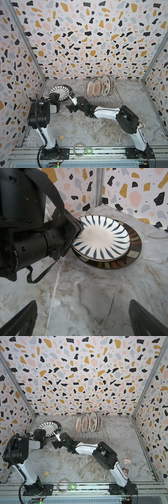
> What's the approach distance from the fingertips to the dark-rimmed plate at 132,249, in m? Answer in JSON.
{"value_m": 0.190}
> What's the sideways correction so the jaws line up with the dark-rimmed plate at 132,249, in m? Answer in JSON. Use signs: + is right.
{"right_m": 0.151}
